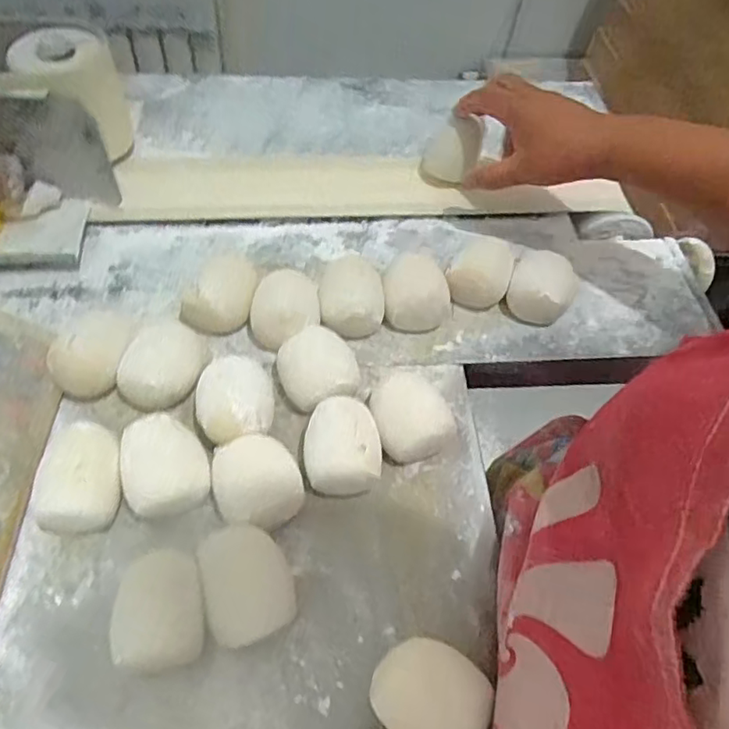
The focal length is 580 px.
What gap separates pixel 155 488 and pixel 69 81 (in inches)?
14.23

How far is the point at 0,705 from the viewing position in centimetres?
32.2

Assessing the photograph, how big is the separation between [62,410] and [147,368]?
74 mm

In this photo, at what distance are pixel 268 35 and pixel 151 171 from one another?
0.712 metres

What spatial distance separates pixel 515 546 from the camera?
0.368 metres

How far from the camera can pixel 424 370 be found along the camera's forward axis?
46.6cm

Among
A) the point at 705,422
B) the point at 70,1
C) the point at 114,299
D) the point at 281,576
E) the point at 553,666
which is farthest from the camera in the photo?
the point at 70,1

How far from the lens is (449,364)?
18.52 inches

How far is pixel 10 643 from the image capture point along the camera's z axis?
0.337 metres

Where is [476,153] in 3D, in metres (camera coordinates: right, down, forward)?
(0.106, -0.199, 0.550)

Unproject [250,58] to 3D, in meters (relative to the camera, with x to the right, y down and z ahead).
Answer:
(-0.237, -0.638, 1.215)

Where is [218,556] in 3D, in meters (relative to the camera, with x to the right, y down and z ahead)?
(-0.087, 0.114, 0.347)

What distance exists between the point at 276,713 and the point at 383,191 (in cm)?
44.6

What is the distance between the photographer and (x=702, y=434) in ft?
0.764

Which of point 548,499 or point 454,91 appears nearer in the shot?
point 548,499

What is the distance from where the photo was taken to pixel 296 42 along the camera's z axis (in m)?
1.167

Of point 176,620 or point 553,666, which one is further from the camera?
point 176,620

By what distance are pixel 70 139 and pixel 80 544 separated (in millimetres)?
324

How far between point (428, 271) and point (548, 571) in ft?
0.881

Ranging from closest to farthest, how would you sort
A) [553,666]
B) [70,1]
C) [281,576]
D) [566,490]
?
[553,666], [566,490], [281,576], [70,1]

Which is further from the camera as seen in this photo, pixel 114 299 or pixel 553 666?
pixel 114 299

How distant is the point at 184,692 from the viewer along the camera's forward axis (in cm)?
33.1

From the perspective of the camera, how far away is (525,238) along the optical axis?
0.554 m
